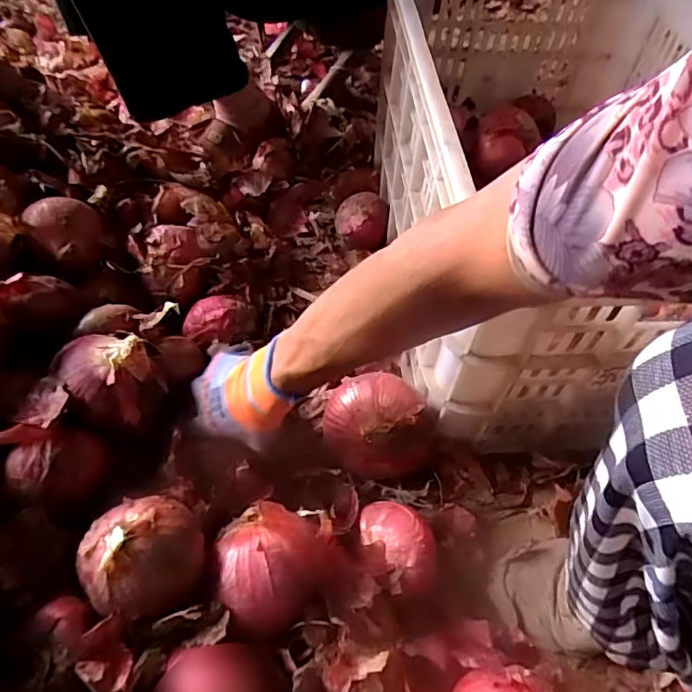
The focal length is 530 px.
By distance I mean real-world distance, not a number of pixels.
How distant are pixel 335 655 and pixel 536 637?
0.179 meters

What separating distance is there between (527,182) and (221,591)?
13.56 inches

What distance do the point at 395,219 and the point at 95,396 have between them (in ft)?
1.298

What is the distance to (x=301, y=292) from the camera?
26.34 inches

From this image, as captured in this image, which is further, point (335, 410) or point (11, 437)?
point (335, 410)

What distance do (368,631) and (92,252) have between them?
45.5cm

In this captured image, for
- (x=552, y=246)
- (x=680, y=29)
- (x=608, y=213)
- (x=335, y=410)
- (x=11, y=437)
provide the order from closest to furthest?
(x=608, y=213) < (x=552, y=246) < (x=11, y=437) < (x=335, y=410) < (x=680, y=29)

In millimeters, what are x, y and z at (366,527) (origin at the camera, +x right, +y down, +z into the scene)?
(18, 158, 471)

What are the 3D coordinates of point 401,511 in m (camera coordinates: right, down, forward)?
(0.048, 0.144, 0.467)

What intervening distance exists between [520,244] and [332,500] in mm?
362

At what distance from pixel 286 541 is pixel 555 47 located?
2.302ft

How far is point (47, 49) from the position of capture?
3.197 ft

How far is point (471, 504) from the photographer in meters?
0.529

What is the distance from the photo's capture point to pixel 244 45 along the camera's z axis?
1.042 meters

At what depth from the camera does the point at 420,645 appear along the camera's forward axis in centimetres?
43.1

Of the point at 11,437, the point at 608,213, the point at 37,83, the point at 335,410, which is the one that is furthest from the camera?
the point at 37,83

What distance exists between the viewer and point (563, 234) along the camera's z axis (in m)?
0.209

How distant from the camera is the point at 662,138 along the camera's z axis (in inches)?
6.81

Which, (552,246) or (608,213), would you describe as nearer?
(608,213)

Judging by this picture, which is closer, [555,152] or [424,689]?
[555,152]

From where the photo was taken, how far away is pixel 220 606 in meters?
0.389

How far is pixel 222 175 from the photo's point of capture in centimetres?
74.1

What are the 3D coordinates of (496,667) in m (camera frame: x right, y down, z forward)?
(0.112, 0.238, 0.401)
